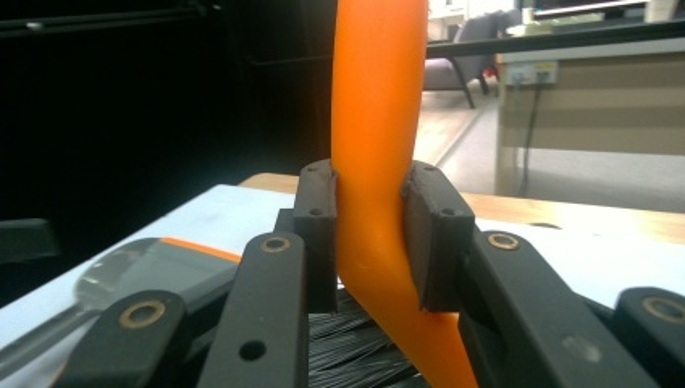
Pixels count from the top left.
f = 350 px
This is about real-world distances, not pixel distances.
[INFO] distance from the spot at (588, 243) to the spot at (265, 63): 49.3 inches
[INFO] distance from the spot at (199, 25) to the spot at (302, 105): 18.8 inches
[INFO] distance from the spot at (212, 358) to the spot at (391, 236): 2.2 inches
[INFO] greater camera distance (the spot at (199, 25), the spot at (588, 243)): the spot at (199, 25)
